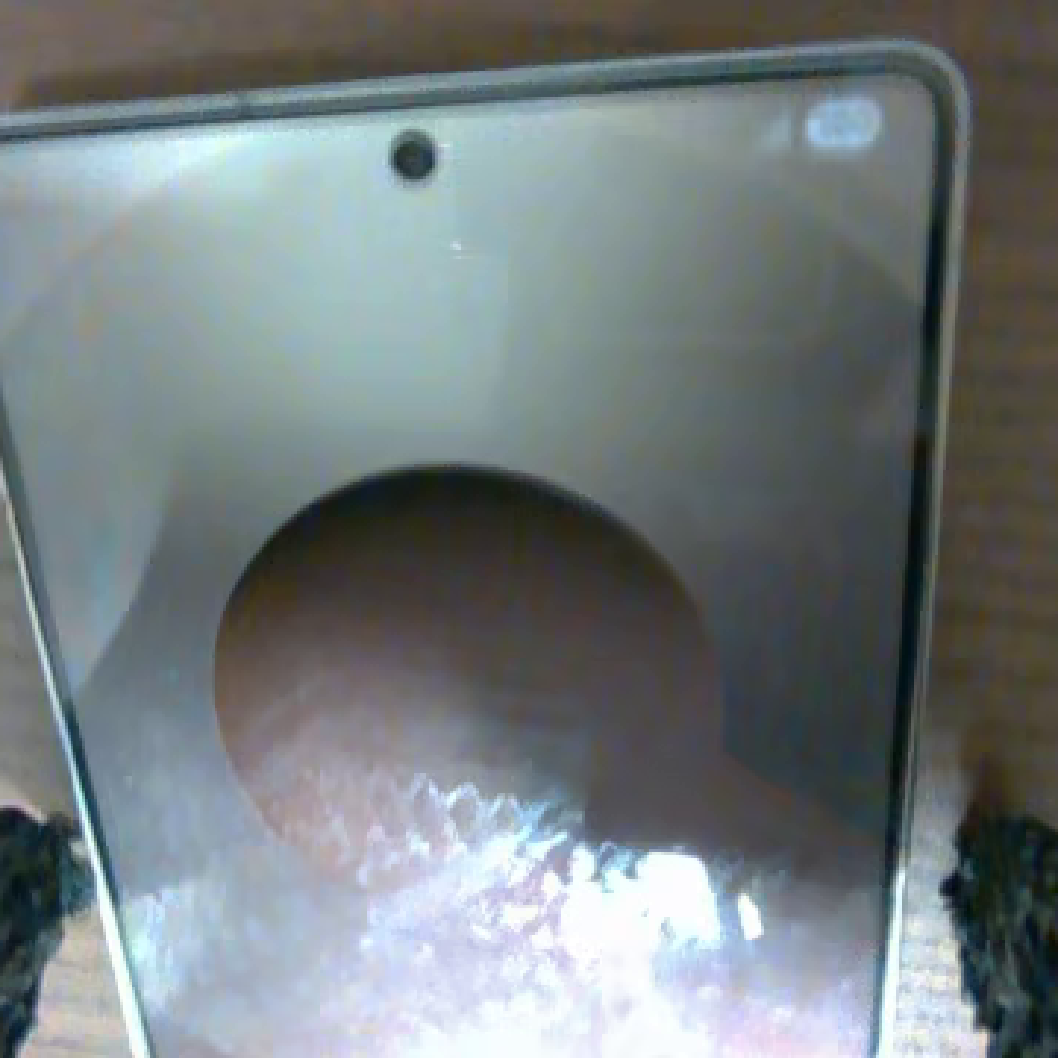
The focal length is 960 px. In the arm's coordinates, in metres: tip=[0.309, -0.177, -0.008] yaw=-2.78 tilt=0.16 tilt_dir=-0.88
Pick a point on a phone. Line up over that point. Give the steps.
Phone: at (427, 298)
Spot straight below the gripper: (508, 861)
Gap right in the image ≈ -0.008 m
Gap up in the image ≈ 0.055 m
Image right, in the arm's axes = (cos(yaw), sin(yaw)) = (cos(-2.78), sin(-2.78)) = (-0.935, -0.354)
Image up, in the arm's axes = (-sin(yaw), cos(yaw)) = (0.354, -0.935)
Move = gap right × image right + gap up × image up = -0.008 × (-0.935, -0.354) + 0.055 × (0.354, -0.935) = (0.027, -0.049) m
Goal = tip + move = (0.309, -0.177) + (0.027, -0.049) = (0.336, -0.226) m
Distance to move = √(0.027² + (-0.049)²) = 0.056 m
Lined up already (within 0.02 m)? 0.056 ≥ 0.02, so no
